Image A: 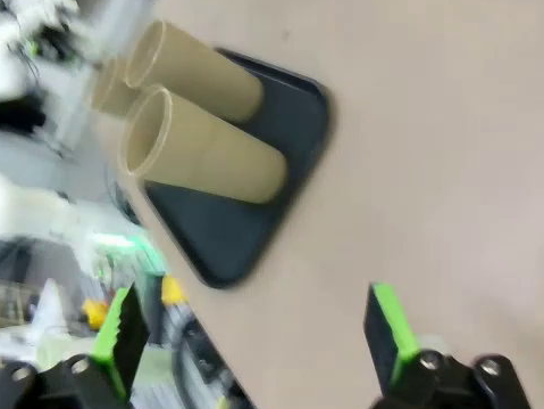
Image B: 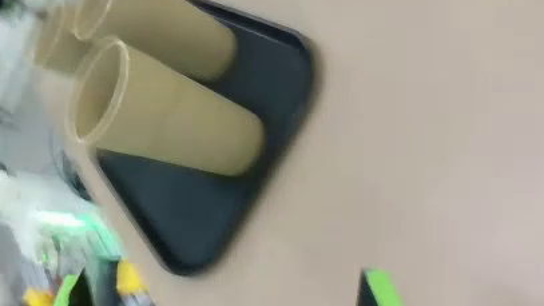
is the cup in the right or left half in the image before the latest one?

Left.

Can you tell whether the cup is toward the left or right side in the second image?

Left.

